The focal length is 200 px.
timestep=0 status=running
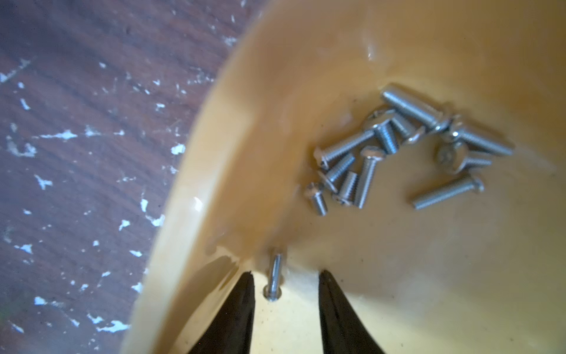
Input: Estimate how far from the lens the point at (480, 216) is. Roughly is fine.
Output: Somewhere near 8 cm.
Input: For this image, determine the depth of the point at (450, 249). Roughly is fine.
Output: Estimated at 9 cm.
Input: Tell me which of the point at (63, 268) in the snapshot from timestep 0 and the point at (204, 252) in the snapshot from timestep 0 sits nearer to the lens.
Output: The point at (204, 252) in the snapshot from timestep 0 is nearer the lens.
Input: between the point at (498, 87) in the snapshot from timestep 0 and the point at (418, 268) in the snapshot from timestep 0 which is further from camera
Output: The point at (418, 268) in the snapshot from timestep 0.
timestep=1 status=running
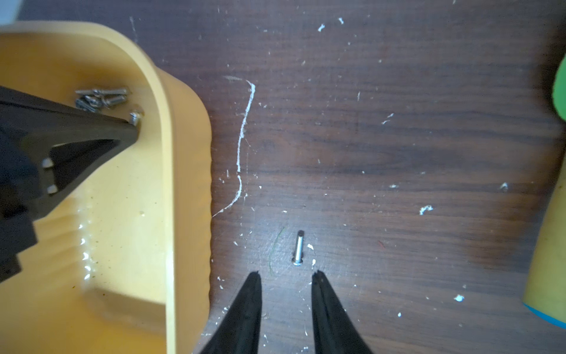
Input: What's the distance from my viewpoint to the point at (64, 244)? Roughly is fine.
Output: Its depth is about 19 cm.
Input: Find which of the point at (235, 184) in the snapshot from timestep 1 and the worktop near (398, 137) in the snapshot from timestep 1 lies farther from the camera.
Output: The point at (235, 184) in the snapshot from timestep 1 is further.
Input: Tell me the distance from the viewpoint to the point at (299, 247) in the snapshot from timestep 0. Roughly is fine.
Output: 10 cm, roughly.
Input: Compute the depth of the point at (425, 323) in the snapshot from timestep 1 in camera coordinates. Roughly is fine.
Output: Approximately 16 cm.
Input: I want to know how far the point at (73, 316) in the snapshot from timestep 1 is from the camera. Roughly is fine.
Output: 19 cm, roughly.
